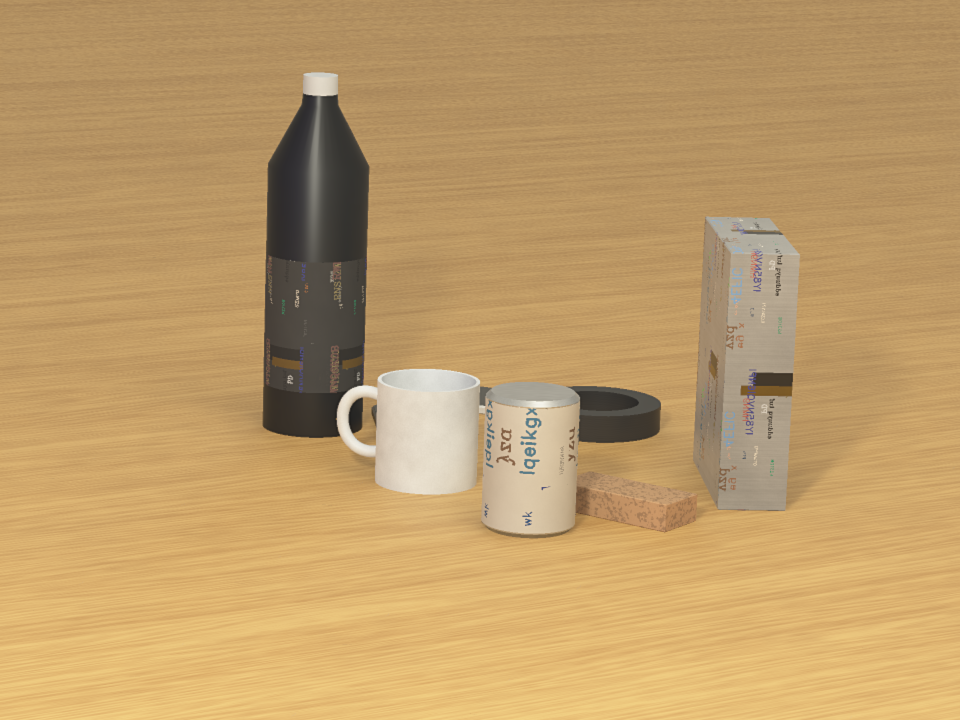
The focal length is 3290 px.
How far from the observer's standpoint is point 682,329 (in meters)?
3.351

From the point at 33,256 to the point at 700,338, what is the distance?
1.065 meters

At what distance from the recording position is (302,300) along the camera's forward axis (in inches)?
111.44

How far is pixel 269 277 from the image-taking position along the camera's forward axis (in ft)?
9.351

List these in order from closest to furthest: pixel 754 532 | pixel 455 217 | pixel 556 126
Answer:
pixel 754 532 < pixel 455 217 < pixel 556 126

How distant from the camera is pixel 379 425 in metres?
2.700

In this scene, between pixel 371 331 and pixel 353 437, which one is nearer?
pixel 353 437

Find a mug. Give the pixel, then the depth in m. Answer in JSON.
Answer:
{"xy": [420, 430], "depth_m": 2.674}

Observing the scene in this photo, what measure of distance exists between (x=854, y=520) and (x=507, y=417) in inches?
12.25

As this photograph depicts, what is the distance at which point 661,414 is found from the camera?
2986 mm

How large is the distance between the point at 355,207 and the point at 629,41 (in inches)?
113.49

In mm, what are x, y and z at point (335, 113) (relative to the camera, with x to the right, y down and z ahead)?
(-124, -212, 2826)

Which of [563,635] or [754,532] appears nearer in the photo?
[563,635]

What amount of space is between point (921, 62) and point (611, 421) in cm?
277.2

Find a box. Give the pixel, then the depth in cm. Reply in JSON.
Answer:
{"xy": [634, 502], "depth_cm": 260.9}

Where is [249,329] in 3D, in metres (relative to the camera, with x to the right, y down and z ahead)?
(-0.230, -0.030, 3.279)

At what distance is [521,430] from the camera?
2545 millimetres

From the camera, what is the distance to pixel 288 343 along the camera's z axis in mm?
2843

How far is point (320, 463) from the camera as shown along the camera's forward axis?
2771 millimetres
